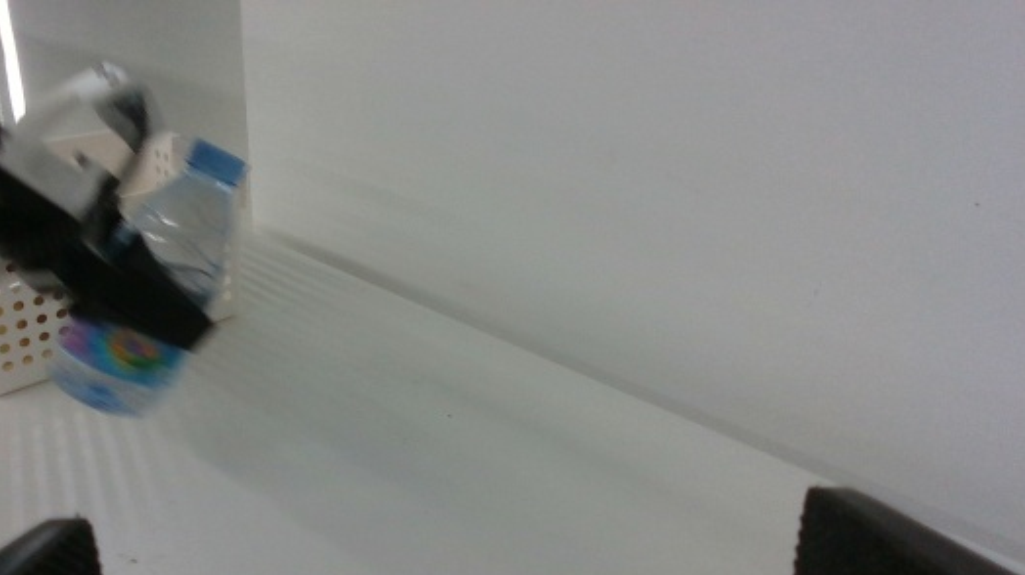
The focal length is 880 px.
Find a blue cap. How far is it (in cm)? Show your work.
Pixel: (216, 163)
Edges: (190, 151), (244, 175)
Size in pixels = √((244 − 190)² + (175 − 151)²) = 59 px
Actual size ≈ 3.0 cm
Distance = focal length × actual size / size in pixels = 880 × 3.0 / 59 = 44.7 cm
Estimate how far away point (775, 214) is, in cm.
65.4
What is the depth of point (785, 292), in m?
0.67
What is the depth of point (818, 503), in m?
0.12
